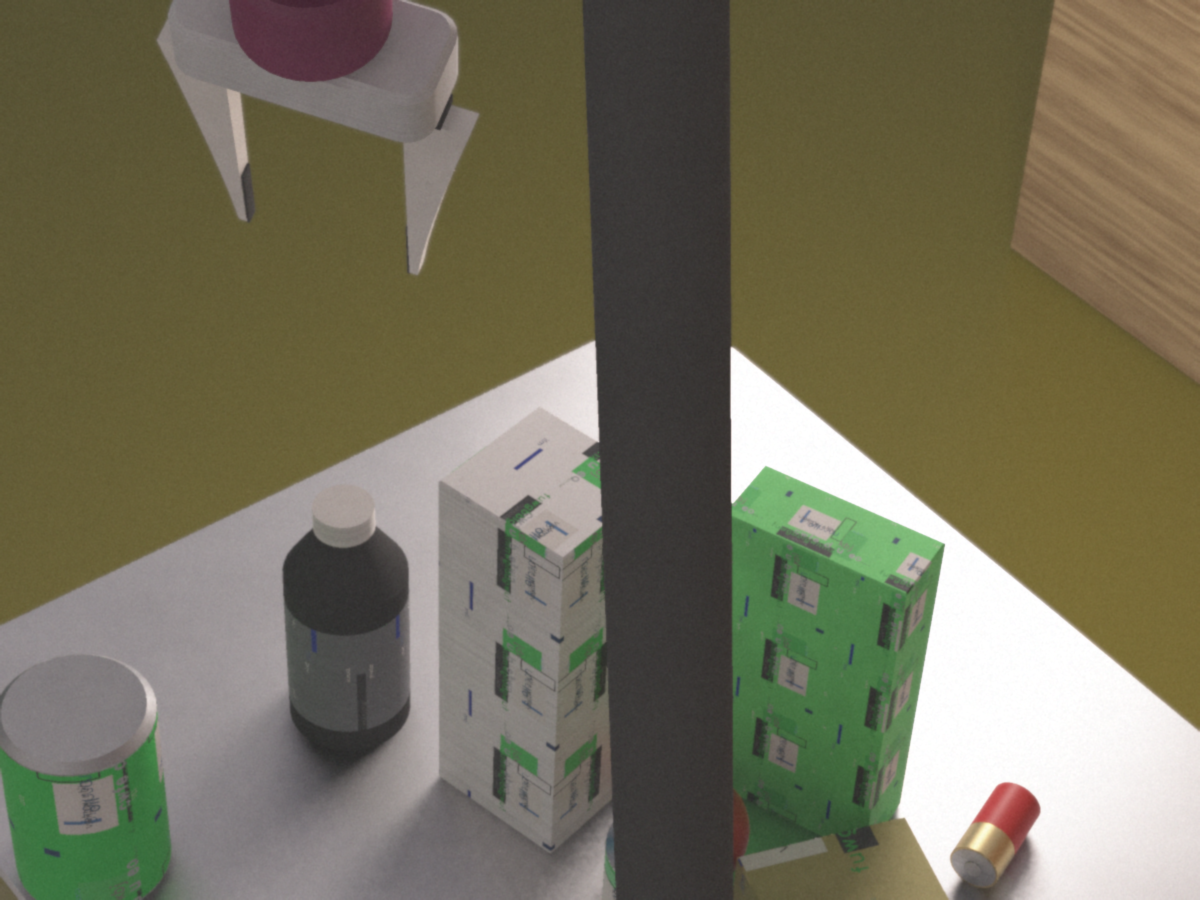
In camera coordinates, the box @ column 826, row 652 has a depth of 1.27 m.
From the viewpoint of this photo, the battery @ column 995, row 834 is 1.33 m away.
The nearer to the camera, of the surface at column 961, row 649 and the surface at column 1140, row 227, is the surface at column 961, row 649.
The bottle @ column 347, row 625 is at a depth of 1.32 m.
The direct distance between the battery @ column 995, row 834 and the bottle @ column 347, row 625 works out to 0.33 m.
Along the camera's viewing axis, the surface at column 158, row 646 is 1.43 m out.
